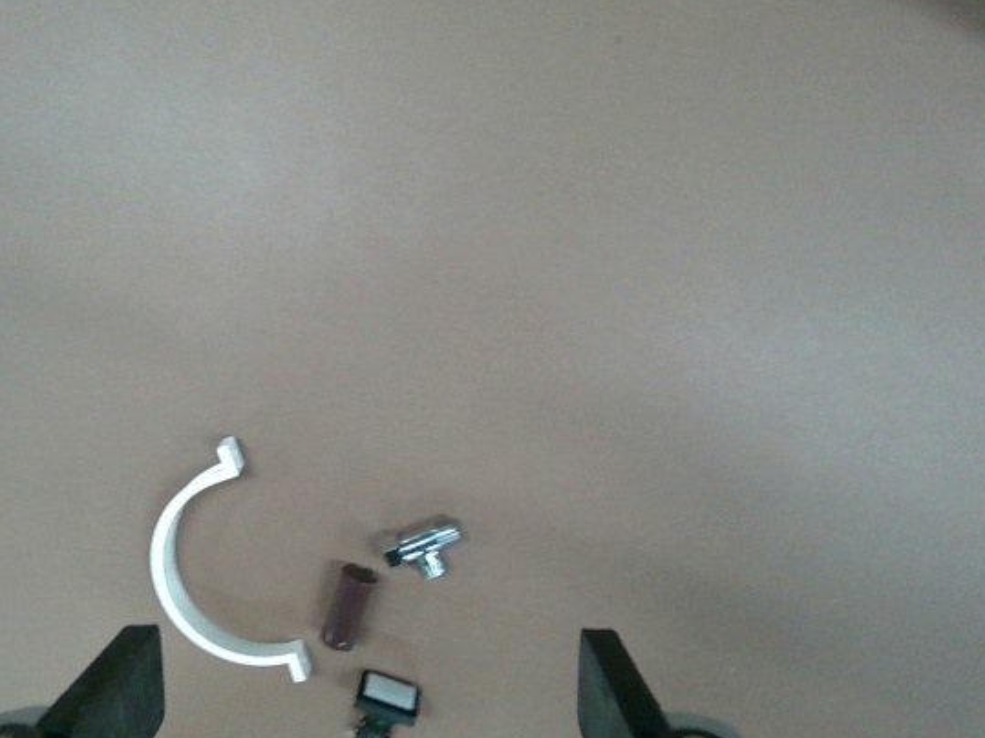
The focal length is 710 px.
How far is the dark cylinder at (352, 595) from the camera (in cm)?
54.7
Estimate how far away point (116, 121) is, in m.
0.52
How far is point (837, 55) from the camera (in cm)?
48.5
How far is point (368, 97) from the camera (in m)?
0.50
